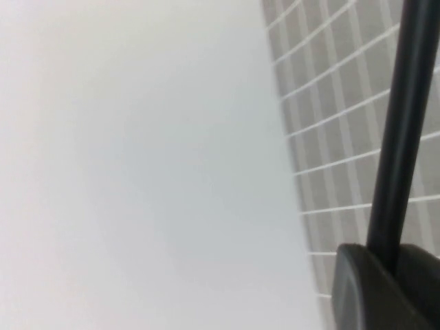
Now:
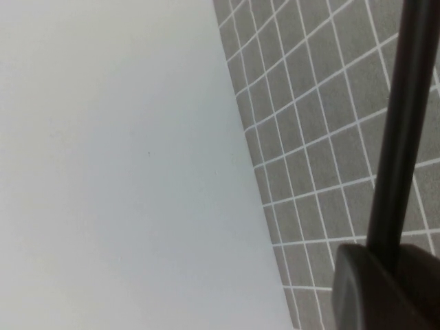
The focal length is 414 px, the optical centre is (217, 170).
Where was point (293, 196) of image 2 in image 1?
[326, 163]
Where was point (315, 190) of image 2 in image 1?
[349, 157]
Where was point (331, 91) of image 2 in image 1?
[373, 56]
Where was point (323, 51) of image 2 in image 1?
[366, 15]
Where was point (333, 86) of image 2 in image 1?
[375, 50]
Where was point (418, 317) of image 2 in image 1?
on the gripper
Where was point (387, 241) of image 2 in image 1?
on the gripper
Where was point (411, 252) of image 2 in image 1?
on the gripper
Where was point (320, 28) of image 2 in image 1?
out of view
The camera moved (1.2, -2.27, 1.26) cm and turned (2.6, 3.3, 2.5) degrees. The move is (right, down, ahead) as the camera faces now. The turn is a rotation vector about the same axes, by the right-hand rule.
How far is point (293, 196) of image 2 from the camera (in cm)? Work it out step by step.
Same point in image 1: (326, 163)
Lens distortion: small
Corrected for the turn = (326, 163) rotated by (-2.6, -3.3, -2.5) degrees = (301, 178)
Disparity in y = 178 − 196 = -18 px
Pixels from centre = 178 − 170 = 8 px
Depth = (focal length × move down − pixels from centre × move ahead) ÷ disparity = (414 × (-2.27) − 8 × 1.26) ÷ (-18) = (-939.78 − 10.08) ÷ (-18) = -949.86 ÷ (-18) = 52.8 cm
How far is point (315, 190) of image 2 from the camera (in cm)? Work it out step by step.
Same point in image 1: (349, 157)
Lens distortion: small
Corrected for the turn = (349, 157) rotated by (-2.6, -3.3, -2.5) degrees = (323, 171)
Disparity in y = 171 − 190 = -19 px
Pixels from centre = 171 − 170 = 1 px
Depth = (focal length × move down − pixels from centre × move ahead) ÷ disparity = (414 × (-2.27) − 1 × 1.26) ÷ (-19) = (-939.78 − 1.26) ÷ (-19) = -941.04 ÷ (-19) = 49.5 cm
